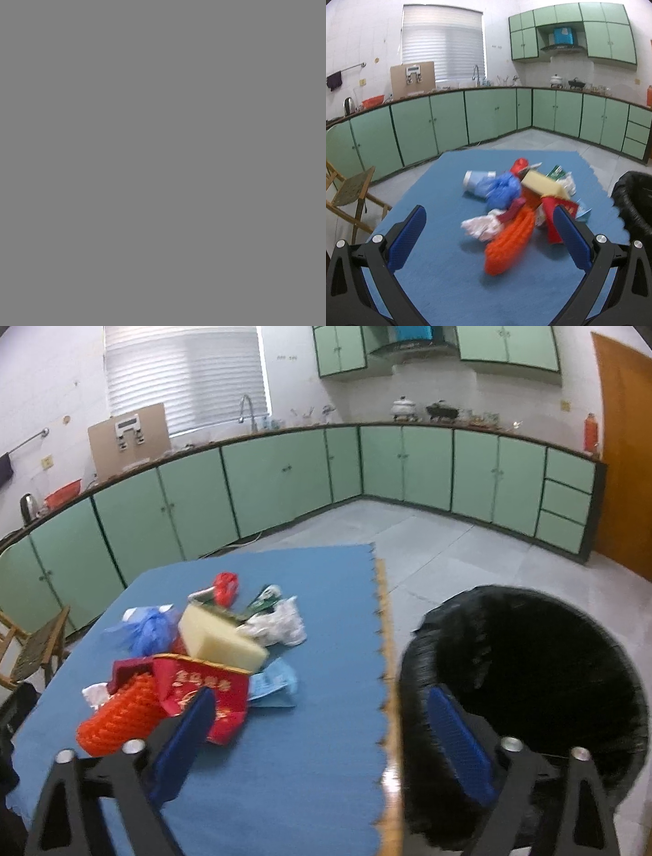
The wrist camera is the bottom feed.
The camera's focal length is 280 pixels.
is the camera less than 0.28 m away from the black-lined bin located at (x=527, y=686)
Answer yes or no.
no

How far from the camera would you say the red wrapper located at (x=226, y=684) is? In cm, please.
Looks like 23.8 cm.

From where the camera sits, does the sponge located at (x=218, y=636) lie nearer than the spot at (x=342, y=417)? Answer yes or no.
yes

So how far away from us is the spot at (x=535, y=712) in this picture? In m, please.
Somewhere near 0.341 m.

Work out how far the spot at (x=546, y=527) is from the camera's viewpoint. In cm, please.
Approximately 151.0 cm.

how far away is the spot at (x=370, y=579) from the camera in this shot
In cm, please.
43.6 cm, roughly.

